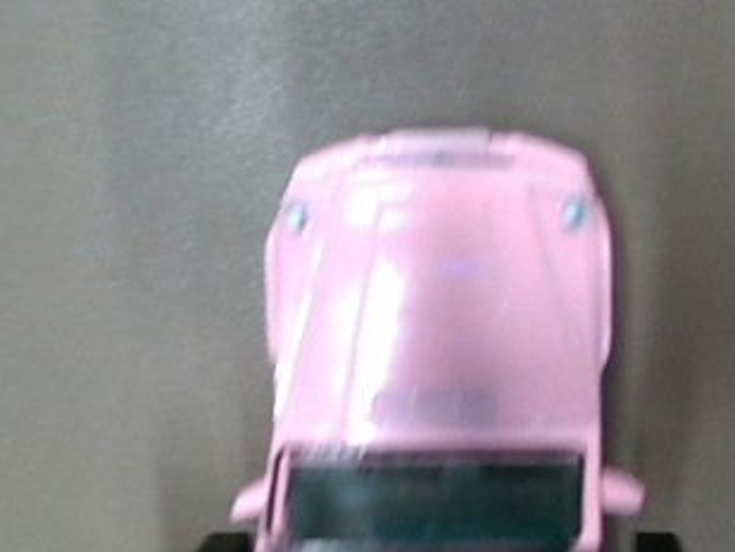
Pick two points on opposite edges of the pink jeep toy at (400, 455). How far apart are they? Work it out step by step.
Physical size ~ 4.9 cm
Edge pixels: (269, 455), (600, 455)
Apparent size = 600 - 269 = 331 px
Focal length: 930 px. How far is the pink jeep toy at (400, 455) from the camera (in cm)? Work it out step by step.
Distance from the camera = focal length * physical size / apparent size = 930 * 4.9 / 331 = 13.8 cm
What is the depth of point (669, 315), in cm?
15.7
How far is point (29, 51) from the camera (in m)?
0.153
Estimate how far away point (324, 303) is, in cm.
13.9
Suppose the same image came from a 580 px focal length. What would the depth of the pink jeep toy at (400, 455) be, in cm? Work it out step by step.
Distance from the camera = focal length * physical size / apparent size = 580 * 4.9 / 331 = 8.6 cm
